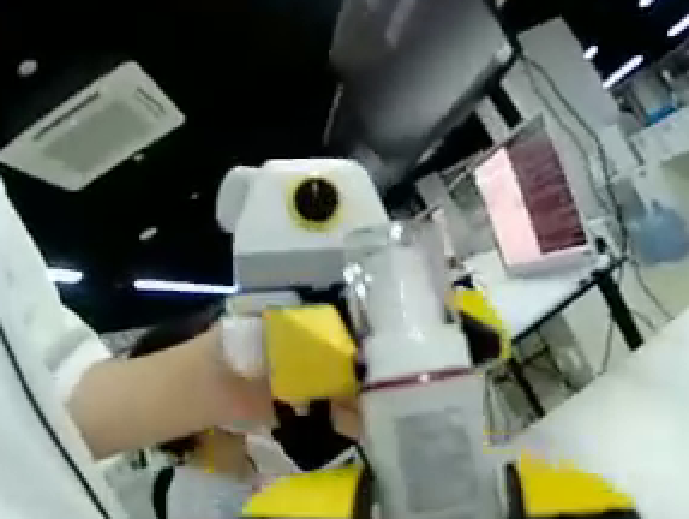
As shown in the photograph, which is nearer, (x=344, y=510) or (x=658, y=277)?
(x=344, y=510)

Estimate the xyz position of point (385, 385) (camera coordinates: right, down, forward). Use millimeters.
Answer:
(9, 29, 111)

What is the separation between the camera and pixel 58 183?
297.7 cm

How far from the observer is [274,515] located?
3.63 inches

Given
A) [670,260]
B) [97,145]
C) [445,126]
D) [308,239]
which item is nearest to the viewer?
[308,239]

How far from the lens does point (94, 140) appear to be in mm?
2751

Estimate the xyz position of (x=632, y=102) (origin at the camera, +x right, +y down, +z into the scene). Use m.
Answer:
(3.180, -1.786, 4.783)

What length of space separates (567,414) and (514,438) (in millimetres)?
77

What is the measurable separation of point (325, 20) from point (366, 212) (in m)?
3.133

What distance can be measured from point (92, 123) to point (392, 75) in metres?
2.366

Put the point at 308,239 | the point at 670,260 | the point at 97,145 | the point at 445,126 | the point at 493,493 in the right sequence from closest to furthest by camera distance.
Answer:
1. the point at 493,493
2. the point at 308,239
3. the point at 445,126
4. the point at 97,145
5. the point at 670,260

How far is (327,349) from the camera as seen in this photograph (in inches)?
4.98

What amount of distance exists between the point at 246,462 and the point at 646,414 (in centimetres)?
53.2

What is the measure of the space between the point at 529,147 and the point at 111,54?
246.3 centimetres

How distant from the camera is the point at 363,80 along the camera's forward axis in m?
1.030

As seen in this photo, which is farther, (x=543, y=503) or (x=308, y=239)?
(x=308, y=239)

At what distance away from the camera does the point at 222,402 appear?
315 mm

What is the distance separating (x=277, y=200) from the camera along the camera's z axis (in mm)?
239

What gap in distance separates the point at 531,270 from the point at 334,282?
2.331 feet

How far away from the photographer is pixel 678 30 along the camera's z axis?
432.7 cm

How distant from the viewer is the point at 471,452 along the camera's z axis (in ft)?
0.345

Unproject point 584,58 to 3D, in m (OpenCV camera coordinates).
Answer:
(2.461, -2.133, 4.559)

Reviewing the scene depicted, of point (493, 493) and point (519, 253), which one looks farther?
point (519, 253)
